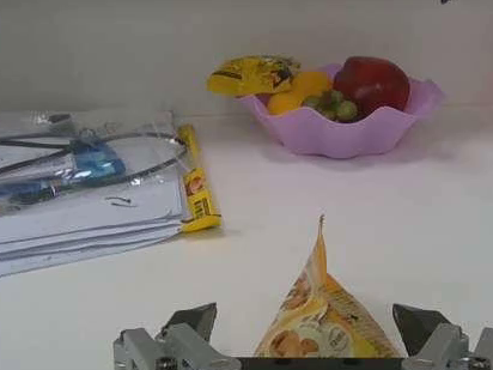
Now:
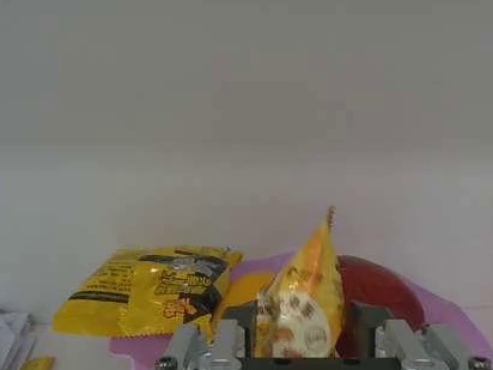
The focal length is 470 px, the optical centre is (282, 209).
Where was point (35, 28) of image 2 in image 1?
out of view
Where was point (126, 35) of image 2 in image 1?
out of view
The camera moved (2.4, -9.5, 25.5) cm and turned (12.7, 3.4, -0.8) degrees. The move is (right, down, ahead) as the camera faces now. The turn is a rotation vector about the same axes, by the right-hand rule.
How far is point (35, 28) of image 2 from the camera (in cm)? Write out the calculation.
Same point in image 1: out of view, so can't triangulate
Estimated depth ≈ 35.6 cm
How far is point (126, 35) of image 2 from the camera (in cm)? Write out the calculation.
Same point in image 1: out of view, so can't triangulate
Estimated depth ≈ 36.4 cm
